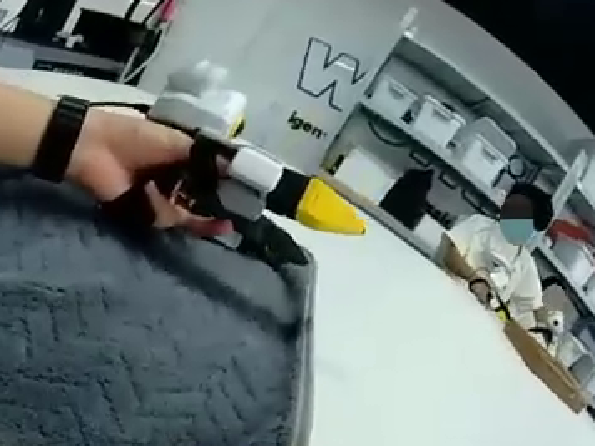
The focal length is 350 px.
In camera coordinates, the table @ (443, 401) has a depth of 0.29 metres.
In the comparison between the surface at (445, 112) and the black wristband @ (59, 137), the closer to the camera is the black wristband @ (59, 137).
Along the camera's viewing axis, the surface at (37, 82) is 0.56 metres out.
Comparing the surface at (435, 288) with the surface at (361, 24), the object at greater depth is the surface at (361, 24).
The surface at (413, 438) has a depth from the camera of 0.21 metres.
